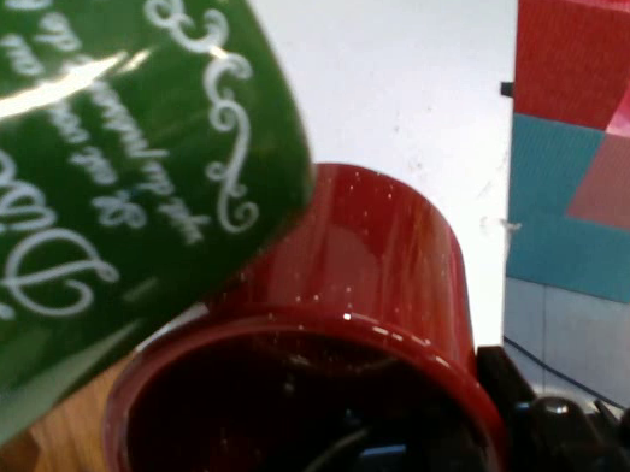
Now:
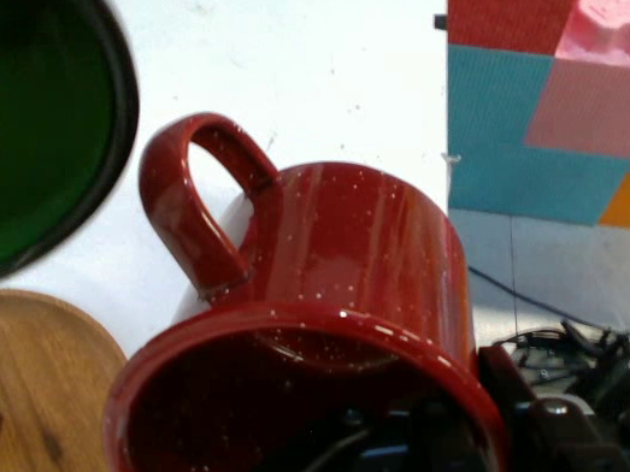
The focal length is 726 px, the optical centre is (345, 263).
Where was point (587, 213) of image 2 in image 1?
[623, 291]
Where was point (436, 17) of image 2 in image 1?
[503, 84]
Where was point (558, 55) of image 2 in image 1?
[609, 131]
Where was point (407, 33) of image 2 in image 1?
[473, 97]
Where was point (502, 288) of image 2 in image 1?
[532, 359]
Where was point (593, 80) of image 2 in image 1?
out of view
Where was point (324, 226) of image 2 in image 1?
moved
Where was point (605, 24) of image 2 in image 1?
out of view
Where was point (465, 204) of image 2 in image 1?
hidden
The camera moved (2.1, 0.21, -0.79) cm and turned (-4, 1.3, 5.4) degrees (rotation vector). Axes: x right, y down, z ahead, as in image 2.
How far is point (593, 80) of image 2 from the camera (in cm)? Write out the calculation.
In image 1: out of view, so can't triangulate
Estimated depth ≈ 88.6 cm
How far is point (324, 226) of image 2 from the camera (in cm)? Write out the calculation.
In image 1: it moved, so can't triangulate
Estimated depth ≈ 16.1 cm
